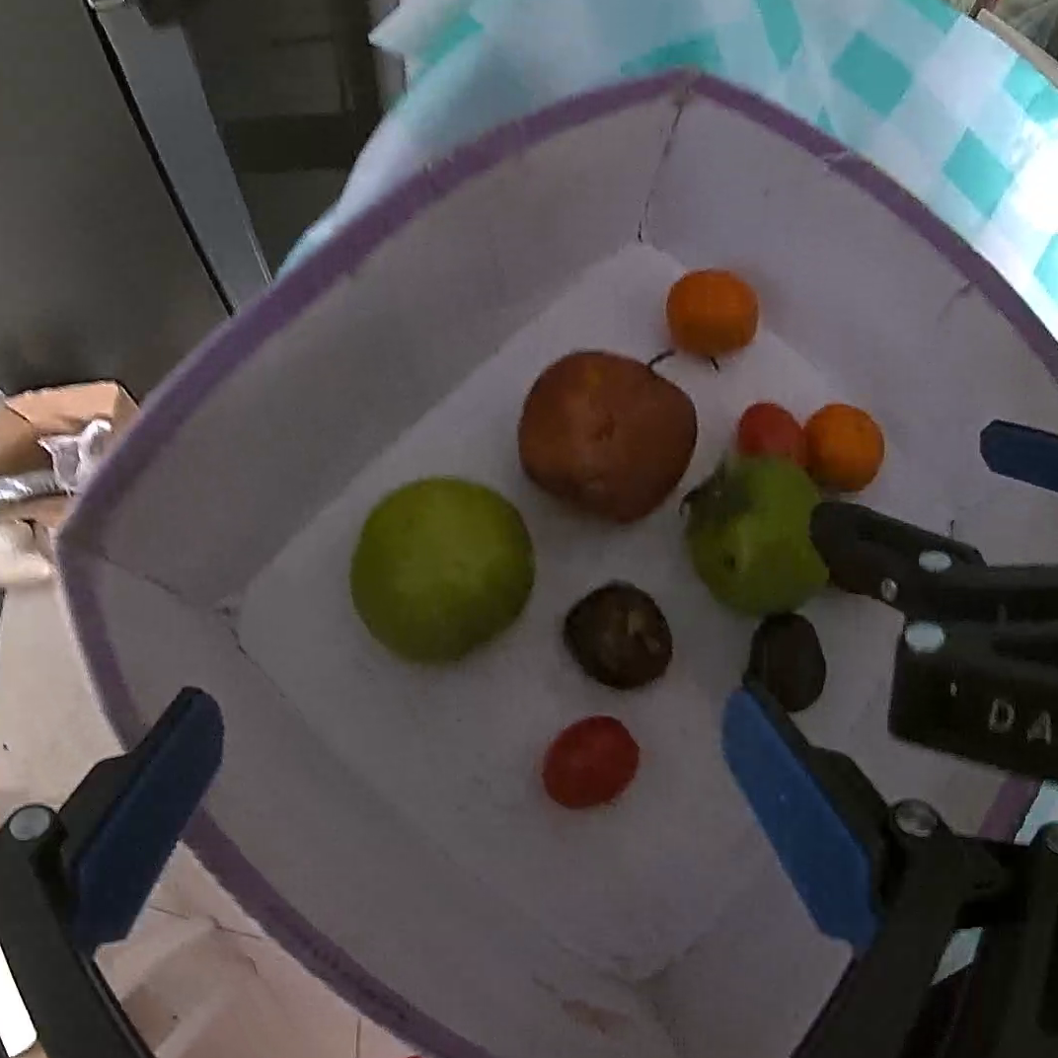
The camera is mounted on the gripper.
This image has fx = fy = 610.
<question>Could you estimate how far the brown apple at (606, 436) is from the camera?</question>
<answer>188 mm.</answer>
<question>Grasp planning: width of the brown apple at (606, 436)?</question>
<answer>60 mm.</answer>
